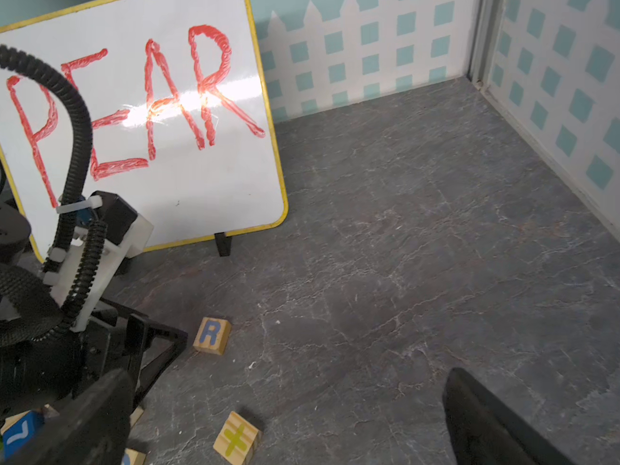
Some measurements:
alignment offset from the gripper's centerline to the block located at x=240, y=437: 4 centimetres to the left / 19 centimetres down.
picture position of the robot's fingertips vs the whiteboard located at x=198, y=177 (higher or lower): Lower.
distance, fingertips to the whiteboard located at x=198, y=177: 34 centimetres.
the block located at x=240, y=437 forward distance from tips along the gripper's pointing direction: 10 centimetres.
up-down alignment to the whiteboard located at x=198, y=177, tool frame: 5 centimetres down.
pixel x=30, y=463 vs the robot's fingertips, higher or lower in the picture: Lower.
